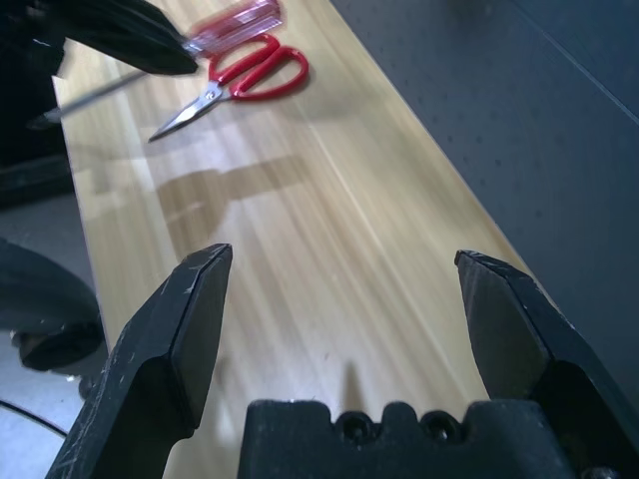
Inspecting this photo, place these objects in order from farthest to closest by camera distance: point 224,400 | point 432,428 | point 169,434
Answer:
point 224,400 → point 169,434 → point 432,428

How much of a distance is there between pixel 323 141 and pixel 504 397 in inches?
10.90

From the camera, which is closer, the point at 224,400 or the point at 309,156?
the point at 224,400

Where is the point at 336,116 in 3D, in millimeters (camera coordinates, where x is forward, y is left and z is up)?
(355, -22, 110)

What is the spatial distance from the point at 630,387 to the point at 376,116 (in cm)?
27.5

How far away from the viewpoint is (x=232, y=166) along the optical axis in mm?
316

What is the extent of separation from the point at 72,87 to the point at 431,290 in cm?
34.3

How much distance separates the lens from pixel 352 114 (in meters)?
0.359

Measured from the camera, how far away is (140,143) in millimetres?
318

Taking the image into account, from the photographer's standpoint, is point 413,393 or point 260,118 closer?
point 413,393

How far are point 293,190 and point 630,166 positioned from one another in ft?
0.691

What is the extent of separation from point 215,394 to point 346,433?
7.51 inches

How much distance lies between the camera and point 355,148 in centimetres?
33.8

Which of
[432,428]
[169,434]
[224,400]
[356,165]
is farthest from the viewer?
[356,165]

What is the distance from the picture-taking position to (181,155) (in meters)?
0.317

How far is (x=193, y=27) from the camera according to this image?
1.296ft

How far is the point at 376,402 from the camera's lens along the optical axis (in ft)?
0.774

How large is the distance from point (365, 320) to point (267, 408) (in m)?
0.206

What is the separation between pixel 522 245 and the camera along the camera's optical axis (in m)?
0.294

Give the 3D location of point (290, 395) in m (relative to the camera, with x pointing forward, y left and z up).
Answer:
(0.234, 0.013, -0.094)

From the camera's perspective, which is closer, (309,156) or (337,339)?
(337,339)

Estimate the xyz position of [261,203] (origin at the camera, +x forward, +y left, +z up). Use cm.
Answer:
(30.1, 3.9, 2.7)

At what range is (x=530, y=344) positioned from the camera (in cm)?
8.3
